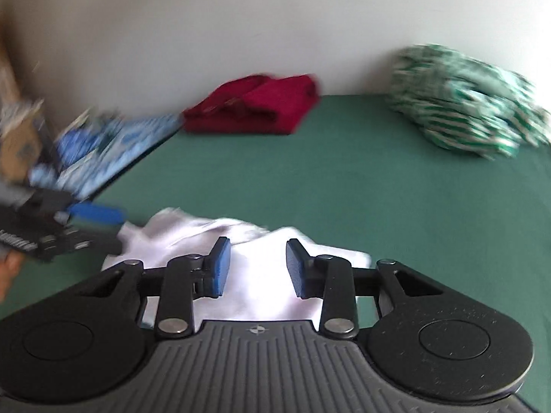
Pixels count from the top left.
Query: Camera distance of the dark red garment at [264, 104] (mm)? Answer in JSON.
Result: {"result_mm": 476}
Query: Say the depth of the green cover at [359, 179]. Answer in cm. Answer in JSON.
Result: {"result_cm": 33.9}
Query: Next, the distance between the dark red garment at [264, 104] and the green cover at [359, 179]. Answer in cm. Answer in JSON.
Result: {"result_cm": 22.0}
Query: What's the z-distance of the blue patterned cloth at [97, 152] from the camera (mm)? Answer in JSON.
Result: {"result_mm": 809}
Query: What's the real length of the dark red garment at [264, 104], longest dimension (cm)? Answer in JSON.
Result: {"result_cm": 24.7}
